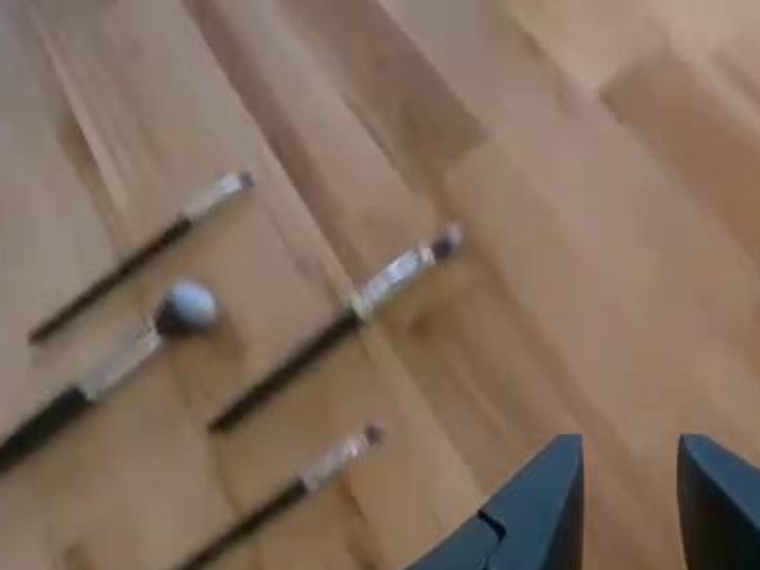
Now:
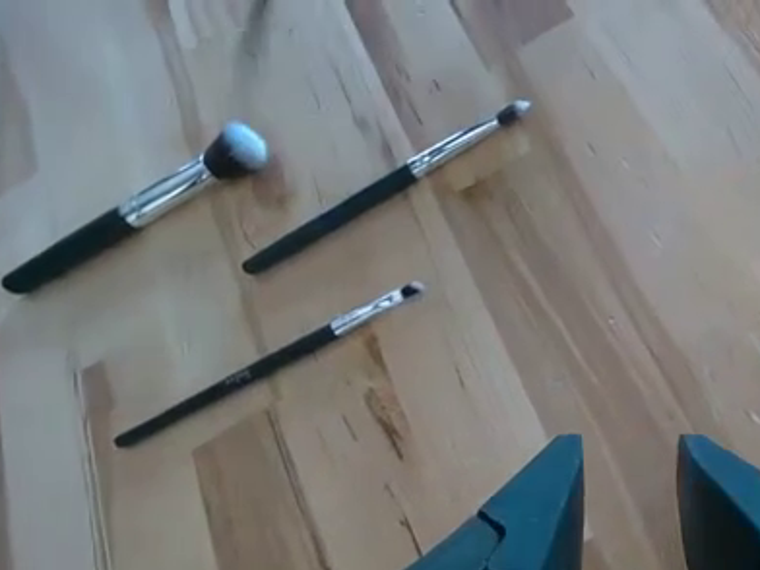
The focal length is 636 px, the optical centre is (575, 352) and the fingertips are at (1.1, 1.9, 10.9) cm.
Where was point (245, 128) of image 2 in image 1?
[190, 286]
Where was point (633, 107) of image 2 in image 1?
[559, 221]
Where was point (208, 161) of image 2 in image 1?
[158, 325]
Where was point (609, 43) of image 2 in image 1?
[527, 160]
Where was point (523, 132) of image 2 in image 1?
[459, 260]
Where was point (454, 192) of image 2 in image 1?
[403, 328]
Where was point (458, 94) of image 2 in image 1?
[391, 226]
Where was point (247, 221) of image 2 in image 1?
[205, 380]
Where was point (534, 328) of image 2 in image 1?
[498, 457]
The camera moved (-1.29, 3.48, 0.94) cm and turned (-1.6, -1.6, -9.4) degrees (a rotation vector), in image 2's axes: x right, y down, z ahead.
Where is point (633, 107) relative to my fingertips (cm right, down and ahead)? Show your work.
Match in image 1: (559, 221)
Lens distortion: small
Corrected for the turn = (559, 221) rotated by (1.6, 1.6, 9.4) degrees = (600, 203)
Disparity in y = 203 − 107 = 96 px
Pixels from centre = 203 − 352 = -149 px
Depth = (focal length × move down − pixels from centre × move ahead) / disparity = (636 × 3.48 − (-149) × 0.94) / 96 = (2213.28 − (-140.06)) / 96 = 2353.34 / 96 = 24.5 cm
Right of the camera = (x − centre x) × depth / focal length = (633 − 575) × 24.5 / 636 = 2.2 cm
Down from the camera = (y − centre y) × depth / focal length = (107 − 352) × 24.5 / 636 = -9.4 cm
Offset = (right, down, depth) − fingertips = (2.2, -9.4, 24.5) − (1.1, 1.9, 10.9) = (1.1, -11.3, 13.6) cm
Between the fingers? no
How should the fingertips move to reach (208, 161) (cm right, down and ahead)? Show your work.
Match in image 1: (158, 325)
Lens distortion: small
Corrected for the turn = (158, 325) rotated by (1.6, 1.6, 9.4) degrees = (193, 243)
Disparity in y = 243 − 161 = 82 px
Pixels from centre = 243 − 352 = -109 px
Depth = (focal length × move down − pixels from centre × move ahead) / disparity = (636 × 3.48 − (-109) × 0.94) / 82 = (2213.28 − (-102.46)) / 82 = 2315.74 / 82 = 28.2 cm
Right of the camera ≈ -16.5 cm
Down from the camera ≈ -8.5 cm
Offset = (right, down, depth) − fingertips = (-16.5, -8.5, 28.2) − (1.1, 1.9, 10.9) = (-17.6, -10.4, 17.3) cm
Between the fingers? no
